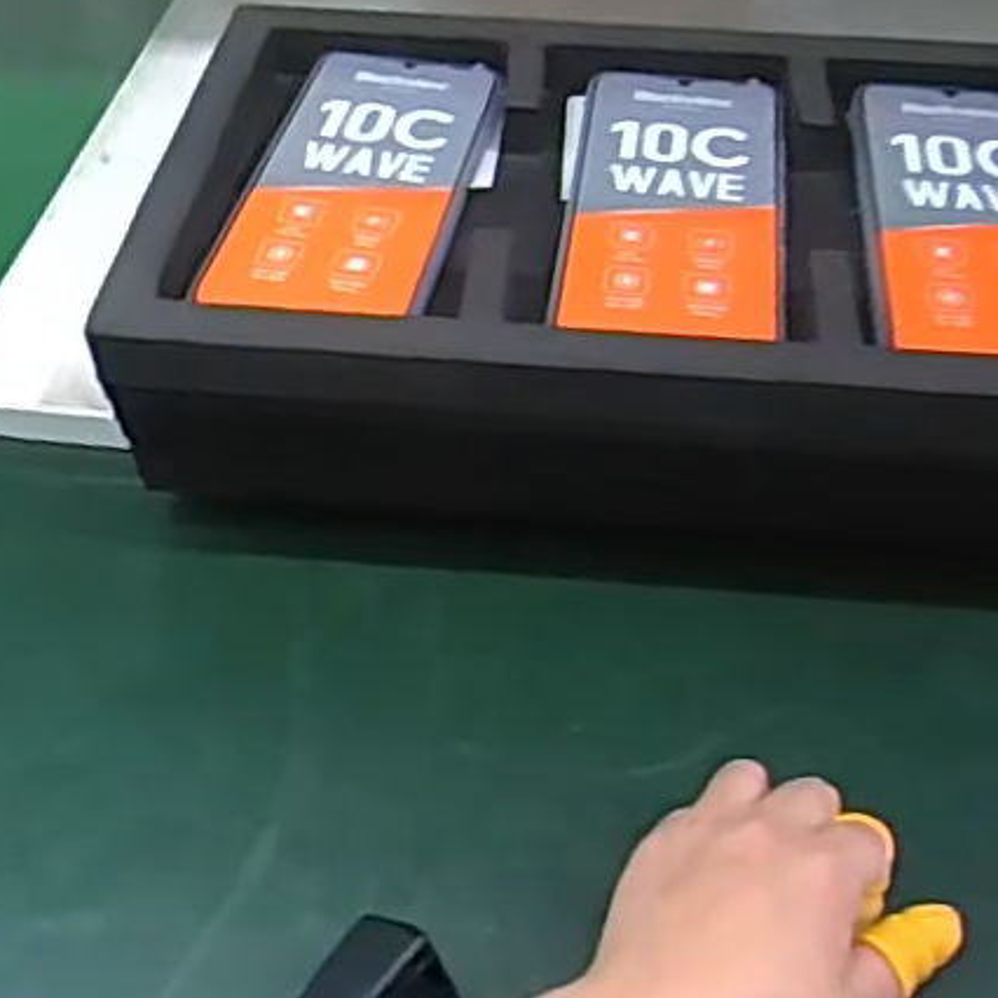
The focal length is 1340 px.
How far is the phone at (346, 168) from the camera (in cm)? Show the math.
Opposite edges: (193, 299), (498, 76)
Real span across the line of sight: about 14.3 cm
Span in the image = sqrt((498 - 193)^2 + (299 - 76)^2) = 378 px
Distance = focal length * real span / span in the image = 1340 * 14.3 / 378 = 50.7 cm
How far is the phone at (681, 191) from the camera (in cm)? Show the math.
Opposite edges: (667, 75), (667, 335)
Real span across the line of sight: about 9.7 cm
Span in the image = 335 - 75 = 260 px
Distance = focal length * real span / span in the image = 1340 * 9.7 / 260 = 50.0 cm
